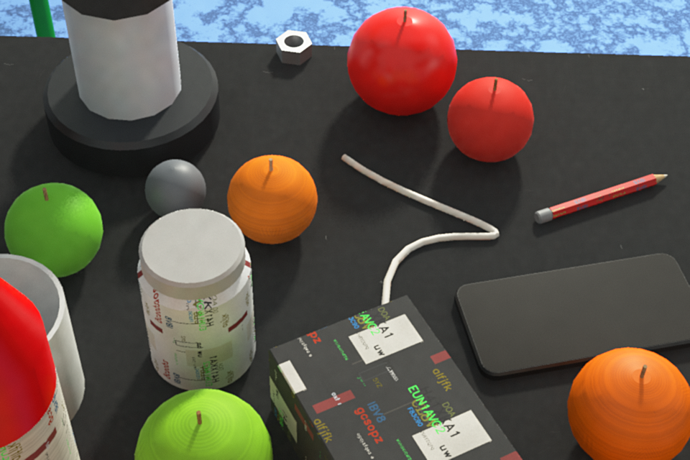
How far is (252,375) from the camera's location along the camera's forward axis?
787 mm

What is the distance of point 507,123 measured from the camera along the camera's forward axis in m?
0.880

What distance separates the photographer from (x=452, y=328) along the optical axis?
81.5 centimetres

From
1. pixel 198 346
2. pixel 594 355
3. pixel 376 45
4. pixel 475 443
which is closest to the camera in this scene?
pixel 475 443

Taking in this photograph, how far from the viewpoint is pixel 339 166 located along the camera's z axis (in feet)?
3.004

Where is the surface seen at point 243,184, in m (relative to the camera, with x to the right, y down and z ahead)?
(-0.069, -0.031, 0.829)

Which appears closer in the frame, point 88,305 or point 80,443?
point 80,443

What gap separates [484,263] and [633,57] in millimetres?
265

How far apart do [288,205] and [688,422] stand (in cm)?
29.3

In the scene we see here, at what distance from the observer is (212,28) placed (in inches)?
89.86

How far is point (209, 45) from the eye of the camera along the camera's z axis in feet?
3.304

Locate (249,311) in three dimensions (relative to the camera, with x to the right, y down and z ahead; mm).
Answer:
(-58, 50, 750)

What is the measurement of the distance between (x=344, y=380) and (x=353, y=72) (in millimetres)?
297

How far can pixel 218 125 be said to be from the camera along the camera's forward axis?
0.936 m

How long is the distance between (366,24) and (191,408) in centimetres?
36.2

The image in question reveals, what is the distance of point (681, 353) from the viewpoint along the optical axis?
2.641 feet

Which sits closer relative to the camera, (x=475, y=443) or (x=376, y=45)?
(x=475, y=443)
